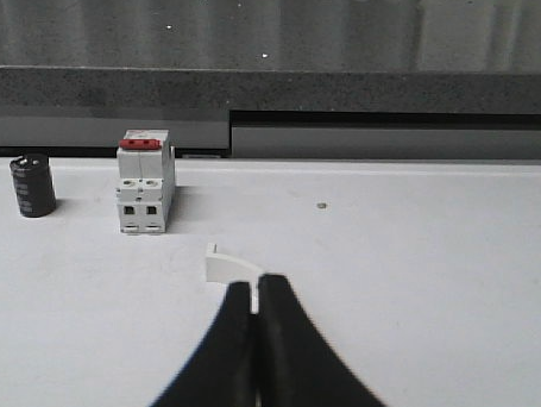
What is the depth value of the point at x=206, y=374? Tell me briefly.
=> The depth is 81 millimetres.
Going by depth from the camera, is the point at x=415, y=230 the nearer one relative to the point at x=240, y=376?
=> no
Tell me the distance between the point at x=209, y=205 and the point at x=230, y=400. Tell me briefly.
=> Close to 440 millimetres.
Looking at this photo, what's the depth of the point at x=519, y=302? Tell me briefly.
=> Estimated at 410 millimetres.
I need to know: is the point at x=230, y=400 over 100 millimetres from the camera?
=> no
